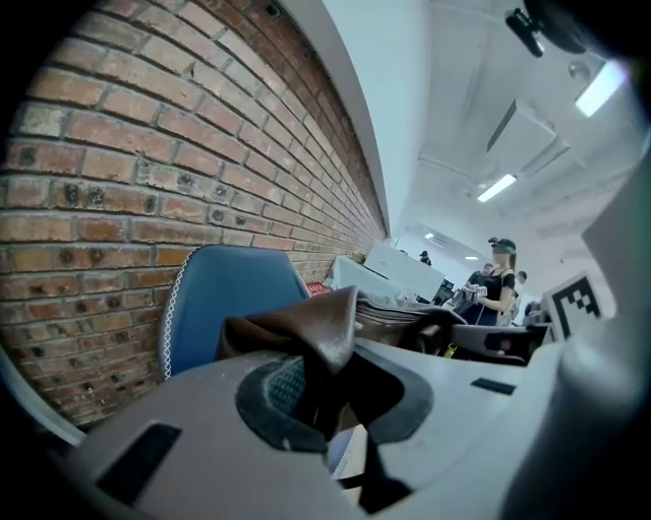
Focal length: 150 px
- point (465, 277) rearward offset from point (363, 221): 2.24 meters
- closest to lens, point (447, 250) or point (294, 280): point (294, 280)
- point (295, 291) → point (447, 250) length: 5.15 meters
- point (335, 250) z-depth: 1.22 meters
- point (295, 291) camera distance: 0.48 meters
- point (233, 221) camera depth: 0.41 meters
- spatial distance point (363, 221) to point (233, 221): 1.36 meters
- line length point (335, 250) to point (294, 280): 0.78 meters
